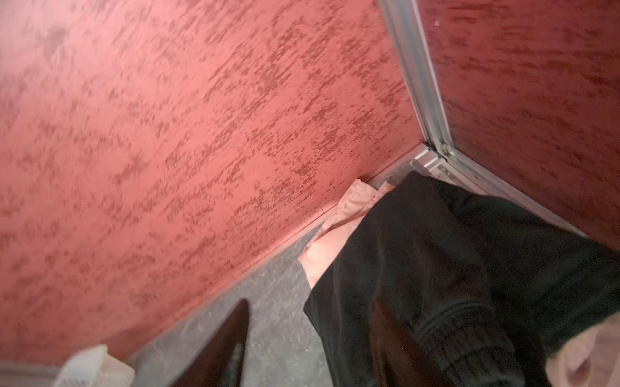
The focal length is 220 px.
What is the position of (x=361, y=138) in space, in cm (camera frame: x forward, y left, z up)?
(42.5, -11.0, 9.1)

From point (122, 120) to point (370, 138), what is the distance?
1.345 ft

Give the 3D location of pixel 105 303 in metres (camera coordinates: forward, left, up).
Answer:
(0.533, 0.492, -0.267)

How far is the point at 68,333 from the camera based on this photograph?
572 millimetres

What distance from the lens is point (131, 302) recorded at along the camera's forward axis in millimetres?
553

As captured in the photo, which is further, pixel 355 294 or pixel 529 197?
pixel 529 197

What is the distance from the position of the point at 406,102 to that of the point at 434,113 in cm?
5.2

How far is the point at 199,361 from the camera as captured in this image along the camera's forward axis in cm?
6.3

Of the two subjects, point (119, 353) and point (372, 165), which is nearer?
point (372, 165)

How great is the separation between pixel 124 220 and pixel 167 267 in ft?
0.507

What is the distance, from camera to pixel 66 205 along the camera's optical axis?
36.7cm

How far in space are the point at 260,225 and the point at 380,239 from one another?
29.9 cm

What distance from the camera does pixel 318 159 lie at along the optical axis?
43.0cm

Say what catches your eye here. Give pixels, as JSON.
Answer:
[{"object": "black shorts", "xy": [436, 261]}]

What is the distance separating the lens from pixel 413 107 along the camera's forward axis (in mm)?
414

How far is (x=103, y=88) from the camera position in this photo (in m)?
0.289

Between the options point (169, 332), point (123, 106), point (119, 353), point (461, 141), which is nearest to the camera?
point (123, 106)

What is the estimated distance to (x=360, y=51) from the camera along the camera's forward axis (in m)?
0.339
